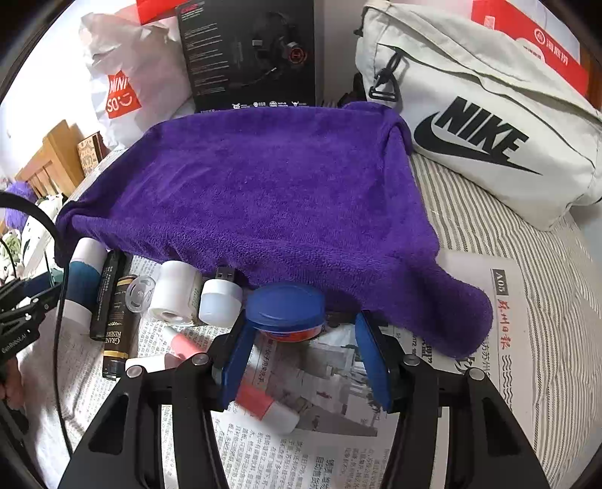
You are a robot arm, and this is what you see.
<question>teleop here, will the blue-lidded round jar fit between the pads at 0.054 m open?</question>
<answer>Yes</answer>
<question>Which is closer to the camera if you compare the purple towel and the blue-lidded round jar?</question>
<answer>The blue-lidded round jar</answer>
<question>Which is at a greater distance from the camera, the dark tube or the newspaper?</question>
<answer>The dark tube</answer>
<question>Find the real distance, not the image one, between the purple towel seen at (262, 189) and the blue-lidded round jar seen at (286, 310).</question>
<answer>Around 0.126 m</answer>
